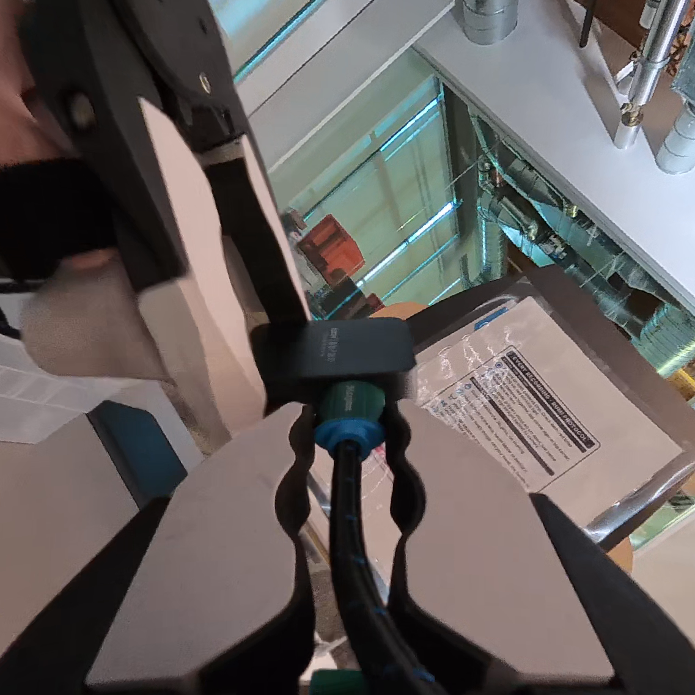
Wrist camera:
camera to the surface at column 599, row 263 distance pls
Roughly is fine.
Roughly 384 centimeters.

What depth does the camera see the surface at column 298, row 117 at? Roughly is fine.
Roughly 343 centimeters.

How far is the surface at column 620, row 676 from where the picture was taken? Roughly is fine.
Roughly 6 centimeters.

Tell me how far into the scene the surface at column 420, row 359 sits, measured from the camera. Roughly is fine.
Roughly 49 centimeters.

Say the depth of the surface at column 217, row 47. Roughly is fine.
Roughly 18 centimeters.

Camera distance of the surface at column 442, row 364? Roughly is fine.
Roughly 49 centimeters.

what depth is the surface at column 516, row 61 at
Roughly is fine.
Roughly 327 centimeters.

How far is the surface at column 516, row 61 located from the surface at column 217, row 47? Roughly is fine.
Roughly 360 centimeters.

